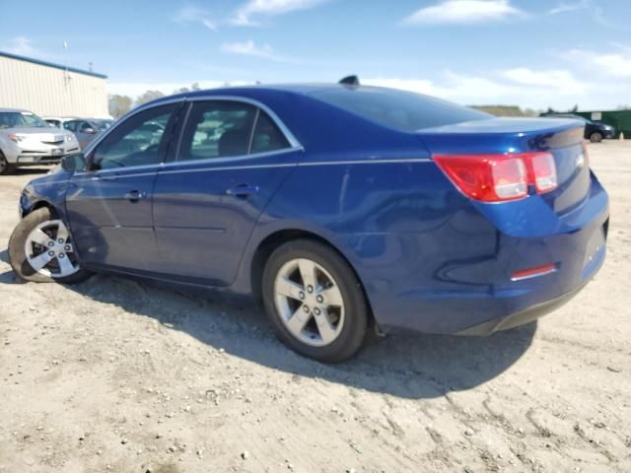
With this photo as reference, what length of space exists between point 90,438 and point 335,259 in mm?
1478

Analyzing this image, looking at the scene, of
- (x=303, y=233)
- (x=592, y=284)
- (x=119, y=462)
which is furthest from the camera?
(x=592, y=284)

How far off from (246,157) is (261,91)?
0.45 meters

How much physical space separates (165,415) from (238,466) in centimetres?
57

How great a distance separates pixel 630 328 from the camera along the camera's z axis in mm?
3486

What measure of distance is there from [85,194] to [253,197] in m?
1.80

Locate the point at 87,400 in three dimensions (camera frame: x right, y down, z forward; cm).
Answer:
(-122, 88, 278)

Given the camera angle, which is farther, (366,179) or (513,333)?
(513,333)

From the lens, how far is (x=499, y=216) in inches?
93.6

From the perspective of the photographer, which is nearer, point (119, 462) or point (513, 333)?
point (119, 462)

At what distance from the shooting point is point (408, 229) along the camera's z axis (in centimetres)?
255

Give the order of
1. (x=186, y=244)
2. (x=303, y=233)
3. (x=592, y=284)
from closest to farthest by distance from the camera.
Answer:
1. (x=303, y=233)
2. (x=186, y=244)
3. (x=592, y=284)

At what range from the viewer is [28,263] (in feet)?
14.5

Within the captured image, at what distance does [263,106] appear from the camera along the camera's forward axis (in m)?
3.20

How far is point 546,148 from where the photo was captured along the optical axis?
257cm

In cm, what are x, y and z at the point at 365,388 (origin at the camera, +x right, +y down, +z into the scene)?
(27, 83, 284)

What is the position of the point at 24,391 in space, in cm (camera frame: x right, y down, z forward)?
(-161, 86, 288)

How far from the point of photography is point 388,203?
102 inches

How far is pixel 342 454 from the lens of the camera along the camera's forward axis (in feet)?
7.58

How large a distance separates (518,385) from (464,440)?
0.62 meters

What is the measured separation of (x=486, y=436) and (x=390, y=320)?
699 millimetres

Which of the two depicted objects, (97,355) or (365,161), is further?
(97,355)

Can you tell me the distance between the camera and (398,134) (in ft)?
8.69
